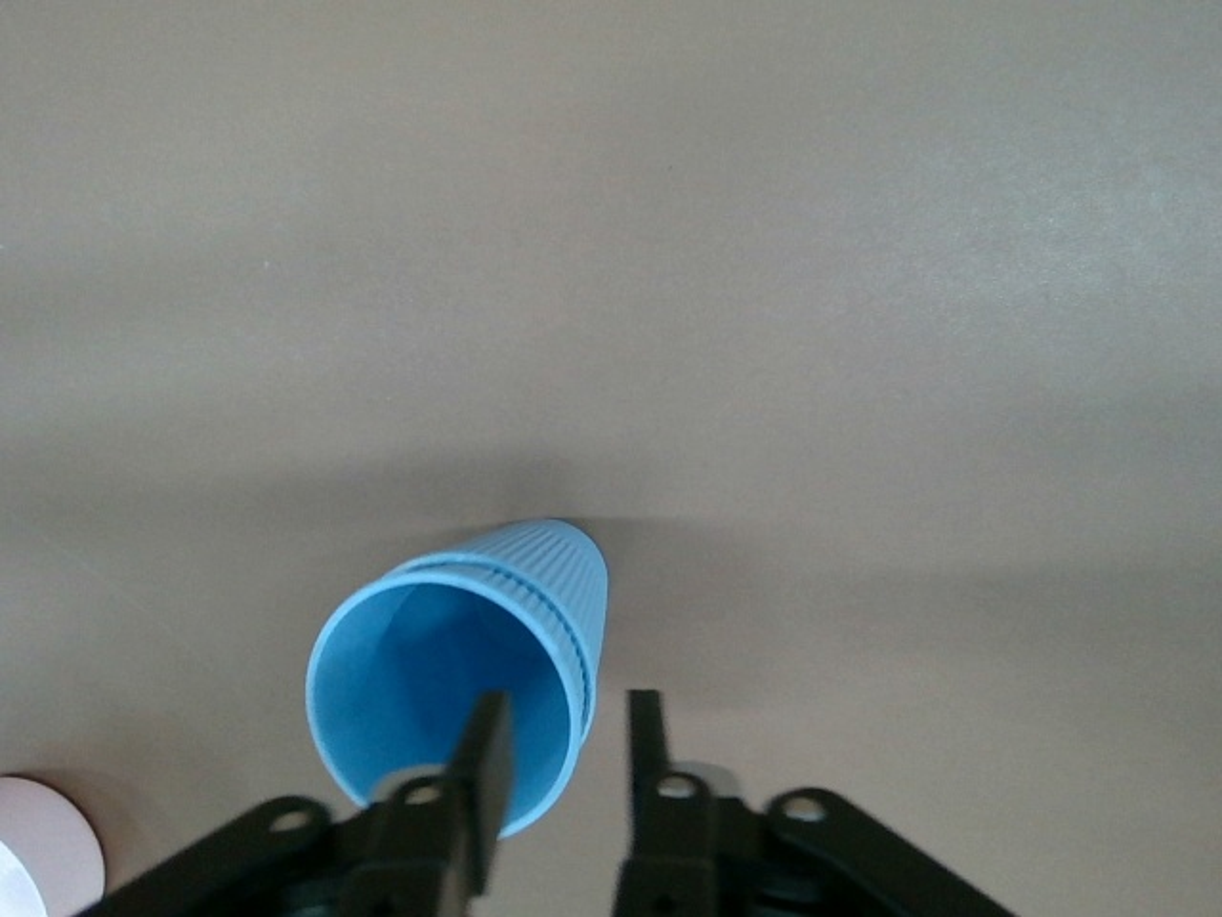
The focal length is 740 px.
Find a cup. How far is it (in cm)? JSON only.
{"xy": [440, 654], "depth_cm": 29.1}
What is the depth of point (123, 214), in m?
0.331
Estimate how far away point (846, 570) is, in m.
0.315
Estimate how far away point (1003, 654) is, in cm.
31.0
